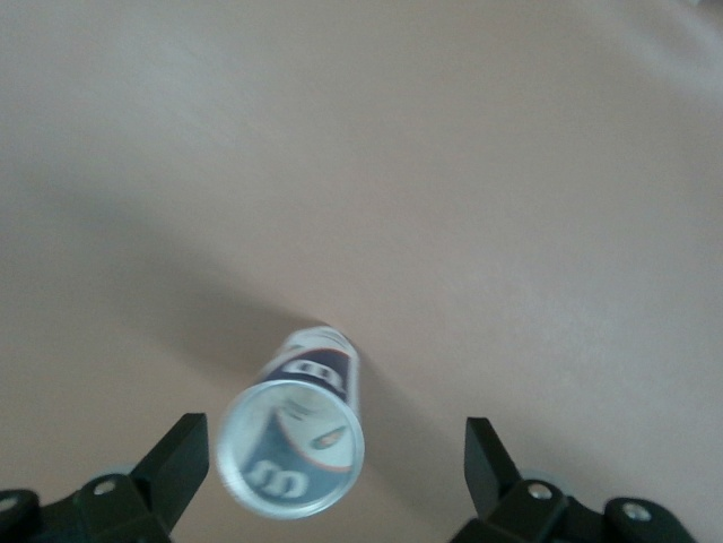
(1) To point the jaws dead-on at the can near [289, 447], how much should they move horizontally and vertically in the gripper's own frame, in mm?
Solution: left 35 mm, down 47 mm
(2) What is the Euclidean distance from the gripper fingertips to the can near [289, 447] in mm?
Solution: approx. 108 mm
